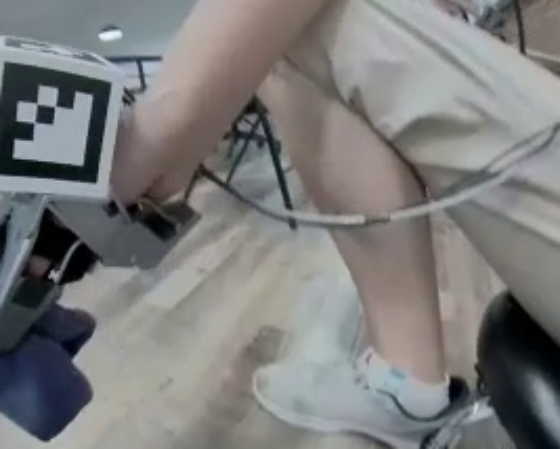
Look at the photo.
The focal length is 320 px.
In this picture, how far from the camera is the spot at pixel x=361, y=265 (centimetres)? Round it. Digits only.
39
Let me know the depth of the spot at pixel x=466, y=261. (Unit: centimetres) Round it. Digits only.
97
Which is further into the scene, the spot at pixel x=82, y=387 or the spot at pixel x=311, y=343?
spot at pixel x=311, y=343
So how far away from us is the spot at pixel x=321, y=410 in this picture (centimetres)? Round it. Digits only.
42
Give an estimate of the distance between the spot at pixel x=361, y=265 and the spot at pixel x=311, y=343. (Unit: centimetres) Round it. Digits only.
29
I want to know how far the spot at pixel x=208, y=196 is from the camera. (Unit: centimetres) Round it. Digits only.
139
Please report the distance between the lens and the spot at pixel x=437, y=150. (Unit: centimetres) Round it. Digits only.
30
